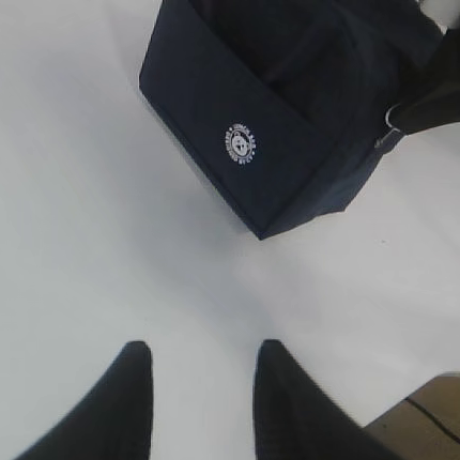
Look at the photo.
[INFO] Euclidean distance to the round white logo @ (243, 142) from fingertips (inches): 13.5
